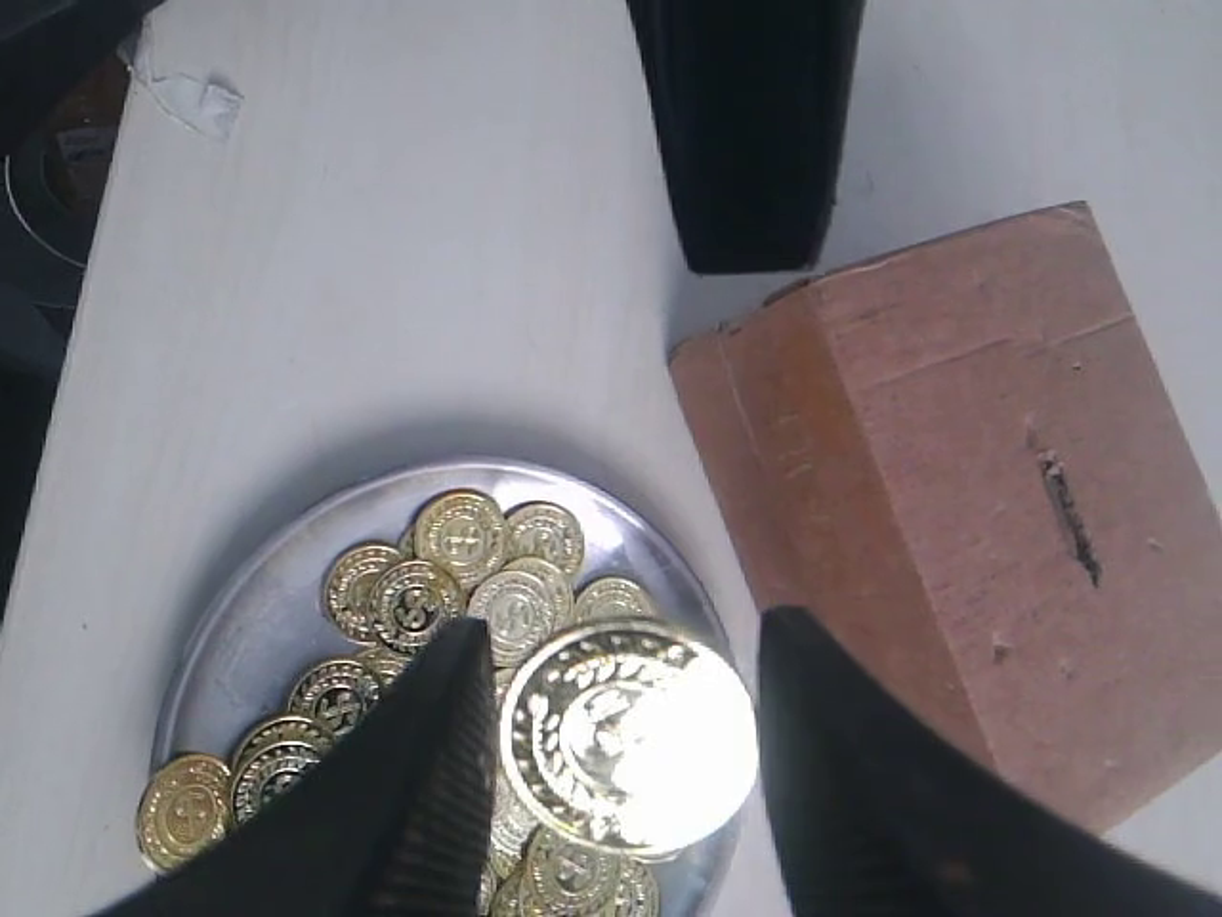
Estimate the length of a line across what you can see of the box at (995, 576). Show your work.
True size ~ 19.1 cm
Opposite edges: (863, 264), (1104, 831)
Size in the image = sqrt((1104 - 863)**2 + (831 - 264)**2) = 616 px
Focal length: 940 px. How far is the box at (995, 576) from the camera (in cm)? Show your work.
Depth = focal length * true size / size in the image = 940 * 19.1 / 616 = 29.1 cm
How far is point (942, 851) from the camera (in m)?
0.068
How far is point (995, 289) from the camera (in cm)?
32.3
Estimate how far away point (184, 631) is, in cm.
30.7
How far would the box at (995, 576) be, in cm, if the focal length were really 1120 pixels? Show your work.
Depth = focal length * true size / size in the image = 1120 * 19.1 / 616 = 34.7 cm
